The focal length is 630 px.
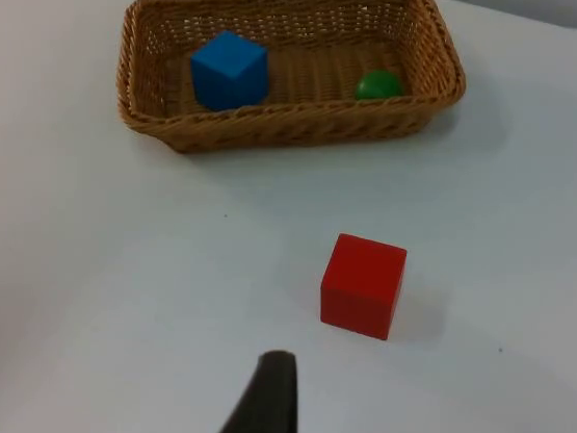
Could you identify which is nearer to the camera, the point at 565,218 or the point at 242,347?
the point at 242,347

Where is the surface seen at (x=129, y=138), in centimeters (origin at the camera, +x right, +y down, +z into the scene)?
(-14.8, -7.2, 59.3)

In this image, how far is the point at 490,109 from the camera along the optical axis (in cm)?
60.6

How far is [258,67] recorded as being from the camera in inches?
22.23

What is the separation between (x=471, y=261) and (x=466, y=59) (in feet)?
0.868

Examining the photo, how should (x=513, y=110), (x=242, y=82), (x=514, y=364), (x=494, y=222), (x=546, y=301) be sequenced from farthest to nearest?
(x=513, y=110) → (x=242, y=82) → (x=494, y=222) → (x=546, y=301) → (x=514, y=364)

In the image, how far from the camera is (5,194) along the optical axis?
549 millimetres

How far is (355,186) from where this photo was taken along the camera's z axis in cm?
54.3

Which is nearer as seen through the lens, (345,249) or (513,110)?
(345,249)

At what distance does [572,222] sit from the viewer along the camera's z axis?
0.511 m

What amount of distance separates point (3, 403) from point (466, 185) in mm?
389

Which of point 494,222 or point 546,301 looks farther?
point 494,222

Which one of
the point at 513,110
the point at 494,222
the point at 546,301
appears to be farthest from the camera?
the point at 513,110

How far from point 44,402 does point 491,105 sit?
1.519ft

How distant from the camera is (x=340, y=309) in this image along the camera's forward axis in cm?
43.1

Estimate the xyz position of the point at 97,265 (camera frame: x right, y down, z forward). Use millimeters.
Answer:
(-149, 39, 494)

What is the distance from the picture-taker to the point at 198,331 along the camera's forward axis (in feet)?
1.484

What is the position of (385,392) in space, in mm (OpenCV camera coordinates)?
(64, 116, 418)

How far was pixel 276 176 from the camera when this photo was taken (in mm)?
554

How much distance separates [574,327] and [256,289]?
22.8 centimetres

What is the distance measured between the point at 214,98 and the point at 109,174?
0.378 feet

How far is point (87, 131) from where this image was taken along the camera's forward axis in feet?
1.972

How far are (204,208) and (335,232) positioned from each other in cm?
11.2
